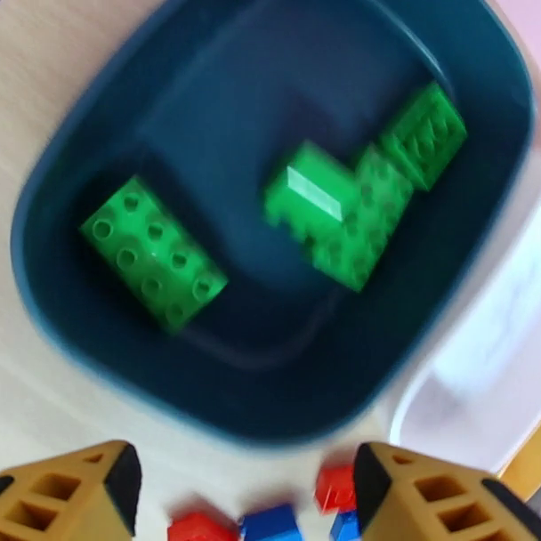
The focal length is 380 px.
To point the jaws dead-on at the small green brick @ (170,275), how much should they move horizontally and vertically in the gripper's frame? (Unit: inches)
Left: 1.4 in, then up: 0.4 in
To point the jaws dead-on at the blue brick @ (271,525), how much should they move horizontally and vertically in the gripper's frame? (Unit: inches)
Right: 0.7 in, then down: 7.1 in
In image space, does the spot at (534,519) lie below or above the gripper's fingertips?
Below
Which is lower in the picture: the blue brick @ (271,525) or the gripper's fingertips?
The blue brick @ (271,525)
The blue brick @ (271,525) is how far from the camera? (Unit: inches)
Approximately 8.9 in
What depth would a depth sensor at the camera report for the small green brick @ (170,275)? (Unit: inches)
Approximately 6.5 in
